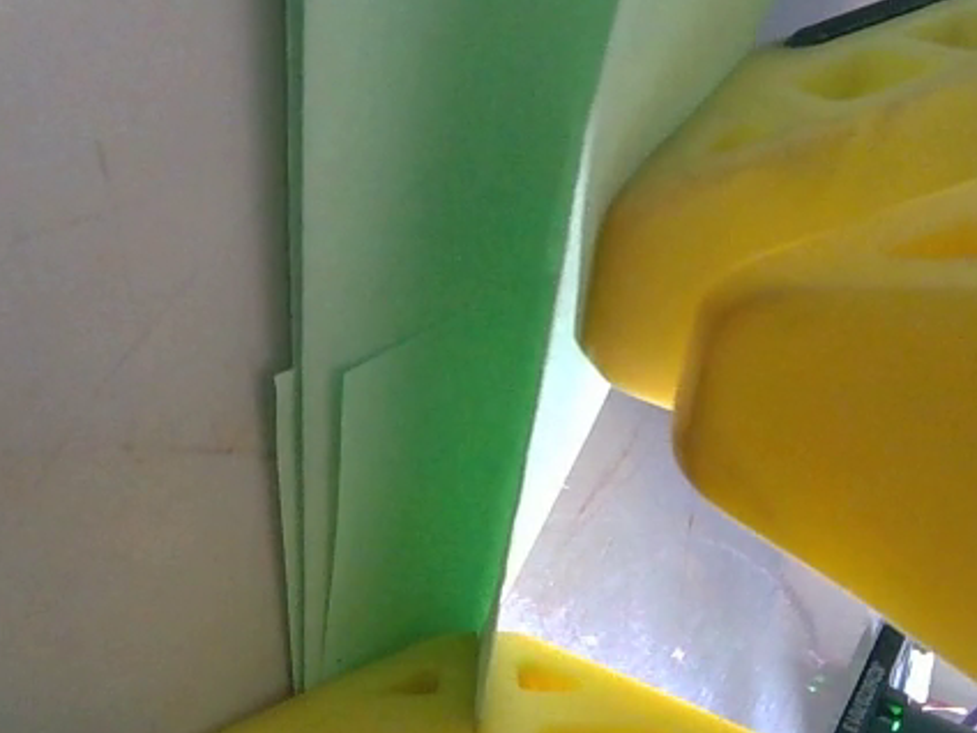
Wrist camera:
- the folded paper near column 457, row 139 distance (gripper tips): 0.055m
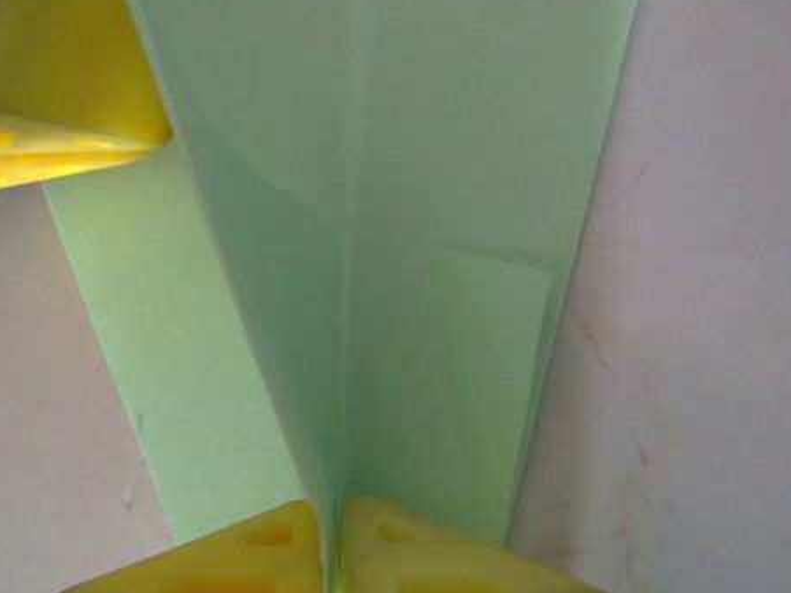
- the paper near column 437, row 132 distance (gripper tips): 0.059m
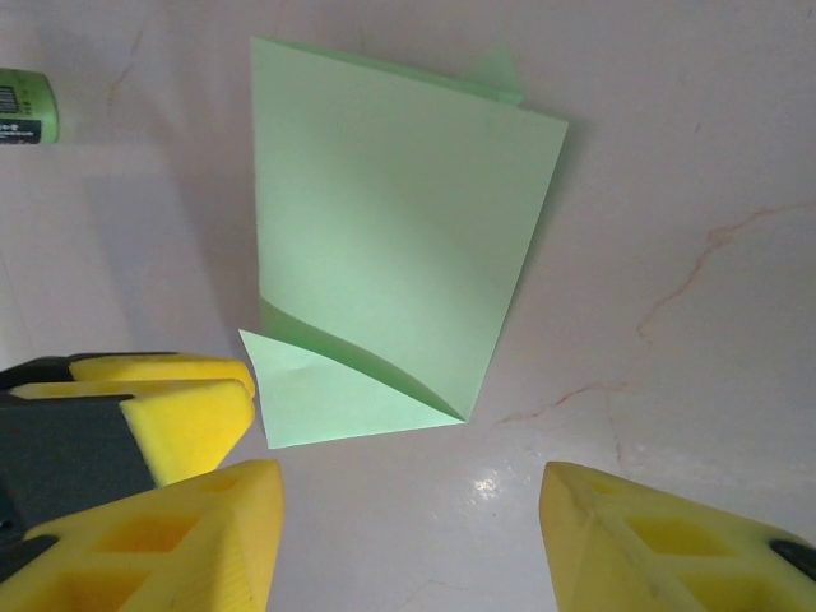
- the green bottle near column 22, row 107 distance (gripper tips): 0.394m
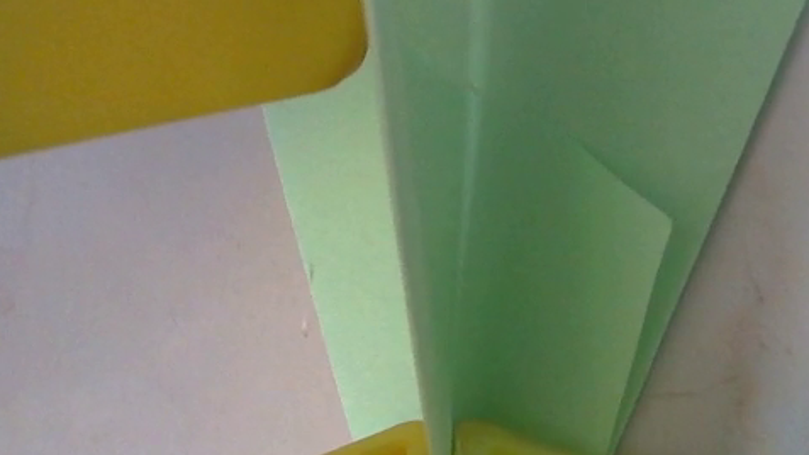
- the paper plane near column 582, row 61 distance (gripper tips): 0.056m
